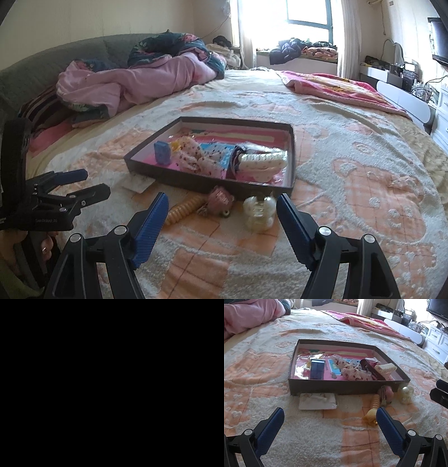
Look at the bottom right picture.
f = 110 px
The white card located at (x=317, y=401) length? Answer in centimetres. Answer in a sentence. Lengthwise, the white card located at (x=317, y=401) comes in at around 6.5 cm.
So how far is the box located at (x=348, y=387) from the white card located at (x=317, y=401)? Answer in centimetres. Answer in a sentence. A string stretched from the box located at (x=348, y=387) to the white card located at (x=317, y=401) would measure 6.7 cm.
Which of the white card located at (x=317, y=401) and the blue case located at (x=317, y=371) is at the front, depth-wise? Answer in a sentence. Comparing the white card located at (x=317, y=401) with the blue case located at (x=317, y=371), the nearer to the camera is the white card.
